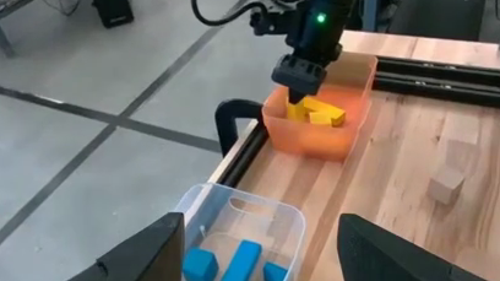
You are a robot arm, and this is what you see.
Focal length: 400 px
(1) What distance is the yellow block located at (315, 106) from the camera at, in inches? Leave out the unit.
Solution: 24.4
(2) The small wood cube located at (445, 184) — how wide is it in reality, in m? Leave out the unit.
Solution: 0.036
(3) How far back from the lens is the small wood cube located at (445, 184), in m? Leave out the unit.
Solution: 0.461
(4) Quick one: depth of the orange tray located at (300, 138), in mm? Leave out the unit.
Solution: 557
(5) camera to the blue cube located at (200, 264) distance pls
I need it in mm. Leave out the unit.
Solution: 431
